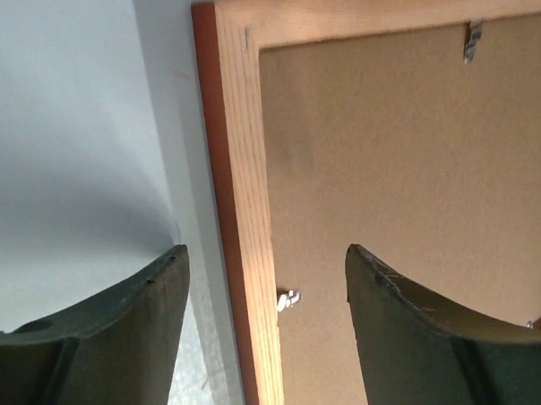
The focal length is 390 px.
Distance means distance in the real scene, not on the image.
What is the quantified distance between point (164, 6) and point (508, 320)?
38.9 centimetres

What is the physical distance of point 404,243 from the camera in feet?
0.729

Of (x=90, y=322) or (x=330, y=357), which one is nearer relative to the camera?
(x=90, y=322)

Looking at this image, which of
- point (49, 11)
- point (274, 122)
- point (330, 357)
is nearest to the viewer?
point (49, 11)

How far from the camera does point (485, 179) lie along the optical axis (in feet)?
0.799

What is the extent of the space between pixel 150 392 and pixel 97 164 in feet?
0.232

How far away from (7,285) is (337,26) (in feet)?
0.471

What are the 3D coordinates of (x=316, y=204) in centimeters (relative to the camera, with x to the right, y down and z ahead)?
(2.1, 0.1, 17.5)

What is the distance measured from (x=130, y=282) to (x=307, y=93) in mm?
96

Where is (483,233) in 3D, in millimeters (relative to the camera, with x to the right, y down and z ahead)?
(149, 22, 268)

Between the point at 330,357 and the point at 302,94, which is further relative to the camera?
the point at 330,357

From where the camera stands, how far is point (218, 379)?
192mm

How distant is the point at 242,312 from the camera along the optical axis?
0.171m

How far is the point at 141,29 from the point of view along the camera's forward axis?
115 mm

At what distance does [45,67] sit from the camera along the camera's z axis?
0.106 metres

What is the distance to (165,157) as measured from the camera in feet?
0.440

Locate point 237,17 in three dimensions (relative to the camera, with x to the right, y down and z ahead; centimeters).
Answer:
(-1.0, -5.7, 11.8)

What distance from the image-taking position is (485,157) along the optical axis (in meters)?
0.234

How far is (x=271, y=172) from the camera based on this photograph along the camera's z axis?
0.156 meters

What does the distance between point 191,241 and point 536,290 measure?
0.364 meters

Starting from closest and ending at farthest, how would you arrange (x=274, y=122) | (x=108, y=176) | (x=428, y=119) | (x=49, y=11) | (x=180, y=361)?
(x=49, y=11), (x=108, y=176), (x=274, y=122), (x=180, y=361), (x=428, y=119)

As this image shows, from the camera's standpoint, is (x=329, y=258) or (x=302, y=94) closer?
(x=302, y=94)

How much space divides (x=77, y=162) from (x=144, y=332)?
0.059 m
